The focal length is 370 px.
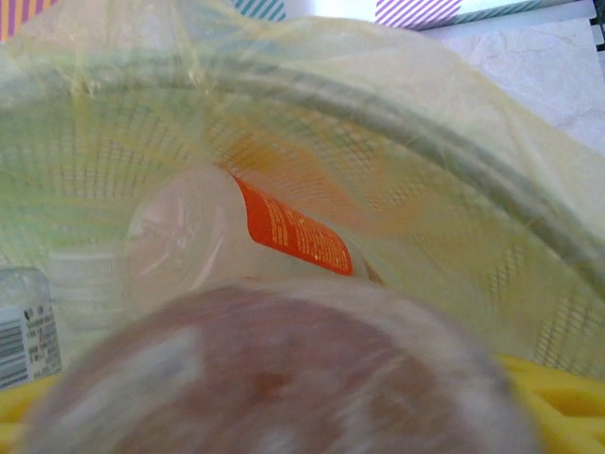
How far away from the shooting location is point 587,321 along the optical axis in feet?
0.261

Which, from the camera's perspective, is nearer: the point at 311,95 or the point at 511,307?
the point at 311,95

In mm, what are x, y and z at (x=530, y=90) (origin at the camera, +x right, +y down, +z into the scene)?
(228, -135, 360)

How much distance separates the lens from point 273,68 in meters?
0.080

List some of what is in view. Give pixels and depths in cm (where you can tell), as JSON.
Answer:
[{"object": "orange label", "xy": [297, 235]}, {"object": "yellow-green liner", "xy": [454, 123], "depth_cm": 7.4}, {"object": "blurred brownish bottle", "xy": [274, 377]}]

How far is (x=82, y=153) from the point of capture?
10.8 centimetres

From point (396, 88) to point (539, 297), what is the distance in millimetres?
61

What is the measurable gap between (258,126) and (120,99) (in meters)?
0.035

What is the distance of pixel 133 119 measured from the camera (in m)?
0.099

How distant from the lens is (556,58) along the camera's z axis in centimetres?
36.2

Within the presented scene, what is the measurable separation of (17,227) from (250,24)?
9.6 centimetres

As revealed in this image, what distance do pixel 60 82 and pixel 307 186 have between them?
0.229 ft

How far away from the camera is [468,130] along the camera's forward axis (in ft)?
0.242

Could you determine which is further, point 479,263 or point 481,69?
point 481,69

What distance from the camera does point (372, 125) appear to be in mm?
83

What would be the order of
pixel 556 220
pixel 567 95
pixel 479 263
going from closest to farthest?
pixel 556 220 < pixel 479 263 < pixel 567 95

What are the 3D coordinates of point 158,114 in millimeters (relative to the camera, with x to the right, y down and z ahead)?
(-37, -30, 97)

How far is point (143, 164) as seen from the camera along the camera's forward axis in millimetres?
117
